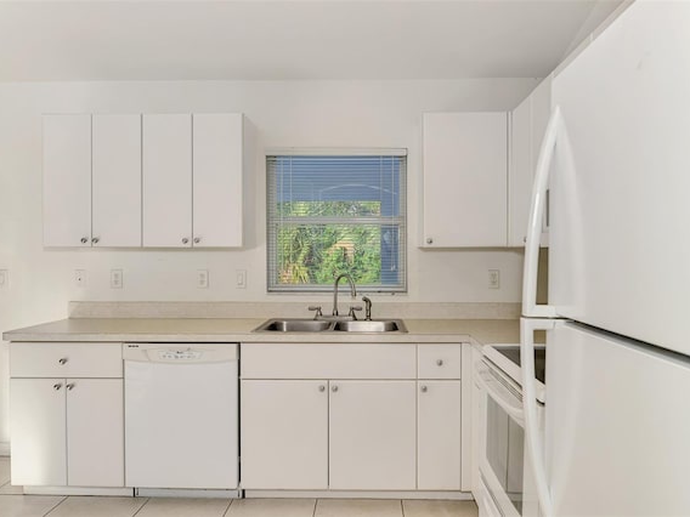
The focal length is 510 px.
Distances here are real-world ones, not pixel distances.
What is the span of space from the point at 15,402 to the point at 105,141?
146 cm

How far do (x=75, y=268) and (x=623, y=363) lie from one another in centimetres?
327

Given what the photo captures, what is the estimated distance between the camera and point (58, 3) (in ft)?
8.00

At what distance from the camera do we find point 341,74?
3.06m

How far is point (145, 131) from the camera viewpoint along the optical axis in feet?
9.47

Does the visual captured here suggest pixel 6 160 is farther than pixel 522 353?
Yes

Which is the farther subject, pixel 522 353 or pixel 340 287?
pixel 340 287

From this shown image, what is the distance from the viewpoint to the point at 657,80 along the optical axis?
0.65 metres

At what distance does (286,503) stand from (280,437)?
0.35m

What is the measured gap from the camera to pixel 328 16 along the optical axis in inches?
96.5

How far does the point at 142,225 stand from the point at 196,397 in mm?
1027

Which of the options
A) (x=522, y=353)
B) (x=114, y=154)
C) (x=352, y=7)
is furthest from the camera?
(x=114, y=154)

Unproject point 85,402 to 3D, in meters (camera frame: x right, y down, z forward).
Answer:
(-1.32, 0.74, 2.63)

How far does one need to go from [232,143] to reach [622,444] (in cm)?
255

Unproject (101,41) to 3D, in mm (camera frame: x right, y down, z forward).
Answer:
(-1300, -1159, 2753)

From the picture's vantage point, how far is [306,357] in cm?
256

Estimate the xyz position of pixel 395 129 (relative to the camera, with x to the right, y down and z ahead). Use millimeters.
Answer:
(315, -806, 3143)

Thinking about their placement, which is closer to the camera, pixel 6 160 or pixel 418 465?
pixel 418 465

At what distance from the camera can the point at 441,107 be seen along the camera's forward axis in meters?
3.12

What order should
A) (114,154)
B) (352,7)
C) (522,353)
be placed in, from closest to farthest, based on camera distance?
1. (522,353)
2. (352,7)
3. (114,154)

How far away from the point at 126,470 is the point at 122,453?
9 cm

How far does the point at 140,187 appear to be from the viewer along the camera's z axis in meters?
2.90

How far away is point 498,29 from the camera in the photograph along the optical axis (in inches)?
100
